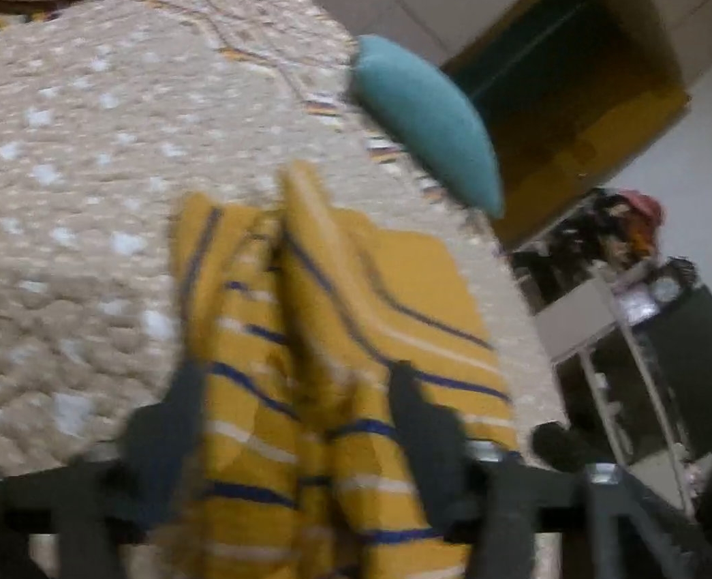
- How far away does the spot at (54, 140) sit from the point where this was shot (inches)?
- Close to 6.9 in.
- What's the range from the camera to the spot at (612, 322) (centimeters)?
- The spot at (612, 322) sits about 161.3 cm away.
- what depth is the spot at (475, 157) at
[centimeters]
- 79.1 cm or so.
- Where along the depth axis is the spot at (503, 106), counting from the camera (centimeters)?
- Estimated at 305.5 cm.
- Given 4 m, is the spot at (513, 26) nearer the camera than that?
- yes
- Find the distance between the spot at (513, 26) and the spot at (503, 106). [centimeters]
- The distance is about 68.9 cm.
